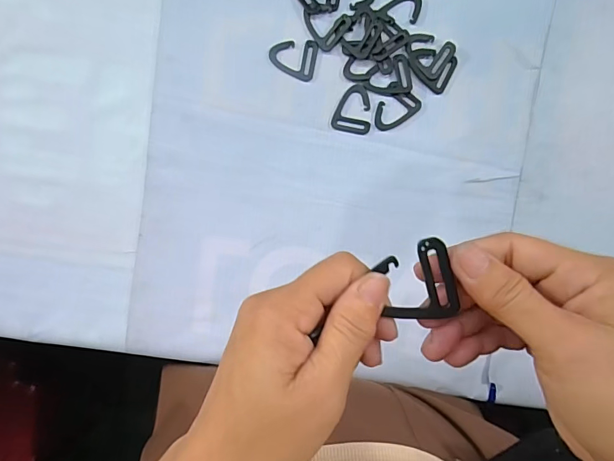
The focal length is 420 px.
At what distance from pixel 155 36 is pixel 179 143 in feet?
0.331

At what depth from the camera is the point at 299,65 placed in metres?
0.394

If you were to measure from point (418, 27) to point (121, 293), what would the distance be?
0.379 m

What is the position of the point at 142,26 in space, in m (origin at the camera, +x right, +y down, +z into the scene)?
(-0.155, -0.192, 0.397)

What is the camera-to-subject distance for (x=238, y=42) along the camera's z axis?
1.297 ft

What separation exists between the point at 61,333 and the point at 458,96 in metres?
0.452

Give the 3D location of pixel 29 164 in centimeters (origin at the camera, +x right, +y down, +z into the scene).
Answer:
(-26.6, -6.3, 40.3)

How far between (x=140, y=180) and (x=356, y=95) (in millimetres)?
222

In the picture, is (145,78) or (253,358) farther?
(145,78)

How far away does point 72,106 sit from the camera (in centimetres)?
40.5

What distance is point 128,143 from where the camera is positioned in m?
0.403

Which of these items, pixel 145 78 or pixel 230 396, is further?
pixel 145 78

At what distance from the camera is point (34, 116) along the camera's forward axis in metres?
0.405

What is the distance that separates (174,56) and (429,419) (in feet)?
1.284

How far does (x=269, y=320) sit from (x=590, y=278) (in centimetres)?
12.8

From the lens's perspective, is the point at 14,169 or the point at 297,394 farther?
the point at 14,169

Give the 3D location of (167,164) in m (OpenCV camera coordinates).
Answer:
(-0.135, -0.064, 0.407)

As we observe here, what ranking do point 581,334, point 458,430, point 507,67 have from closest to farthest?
point 581,334 < point 458,430 < point 507,67

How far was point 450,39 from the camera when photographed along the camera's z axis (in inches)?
15.22

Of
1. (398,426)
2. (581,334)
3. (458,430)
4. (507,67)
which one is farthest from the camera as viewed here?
(507,67)

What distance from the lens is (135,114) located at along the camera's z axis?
1.324ft

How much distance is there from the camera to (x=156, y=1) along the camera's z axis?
0.395 meters

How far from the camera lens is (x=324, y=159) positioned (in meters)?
0.401
